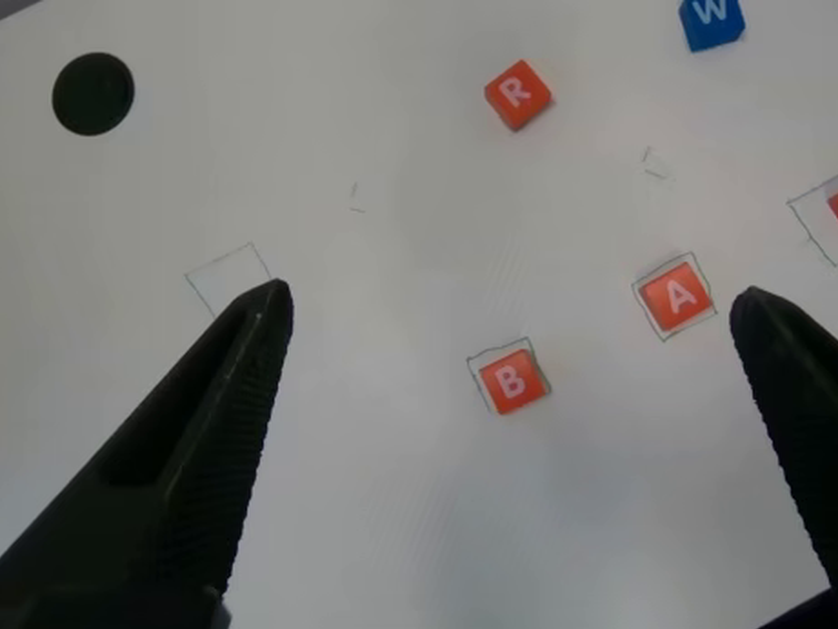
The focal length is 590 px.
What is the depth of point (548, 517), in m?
0.344
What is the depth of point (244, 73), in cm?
38.8
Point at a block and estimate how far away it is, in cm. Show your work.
Position in the image: (518, 97)
Endpoints: (496, 112), (539, 78)
Size in the image = √((539 − 496)² + (112 − 78)²) = 55 px
Physical size ≈ 3.3 cm
Distance from the camera = focal length × physical size ÷ size in the image = 590 × 3.3 ÷ 55 = 35.4 cm
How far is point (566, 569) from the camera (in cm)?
34.0
